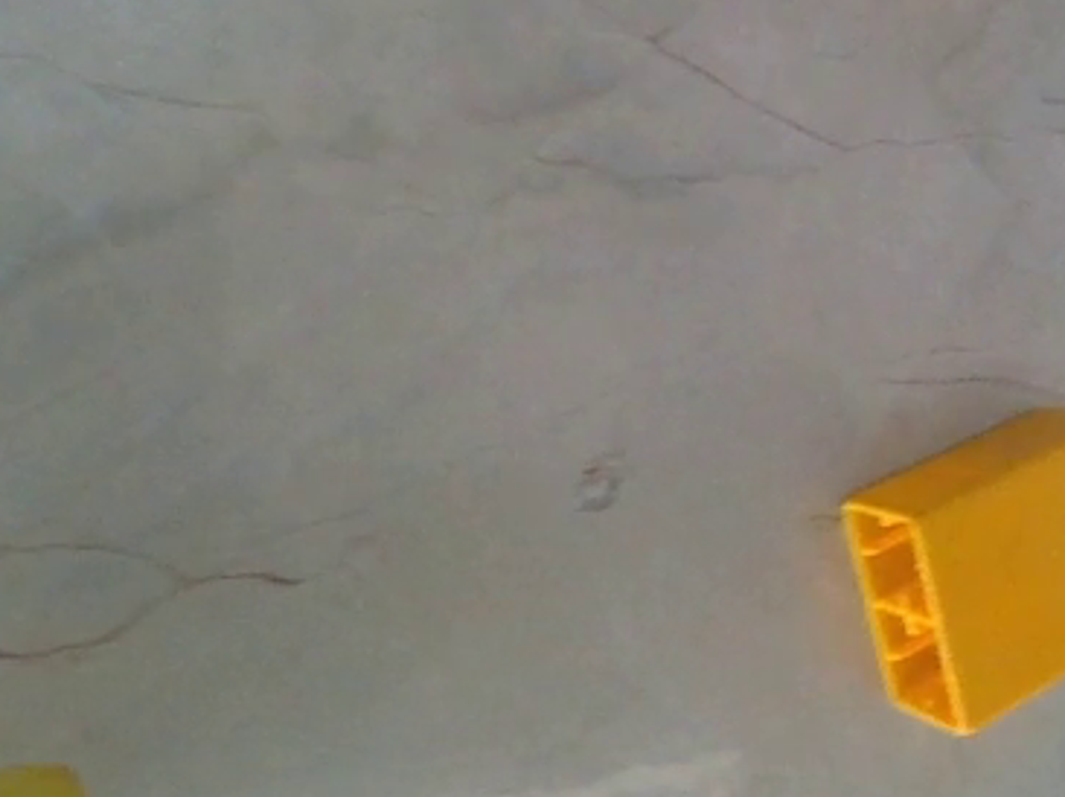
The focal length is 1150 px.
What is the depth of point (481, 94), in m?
0.130
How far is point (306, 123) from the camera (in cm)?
12.1
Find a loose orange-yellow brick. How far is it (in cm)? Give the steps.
Position in the image: (1005, 565)
Endpoints: (955, 448), (1062, 677)
Size in the image = √((1062 - 955)² + (677 - 448)²) = 253 px
True size ≈ 3.4 cm
Depth = focal length × true size / size in the image = 1150 × 3.4 / 253 = 15.5 cm
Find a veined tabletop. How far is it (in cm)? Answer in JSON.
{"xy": [306, 129], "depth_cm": 12.1}
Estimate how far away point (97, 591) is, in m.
0.115
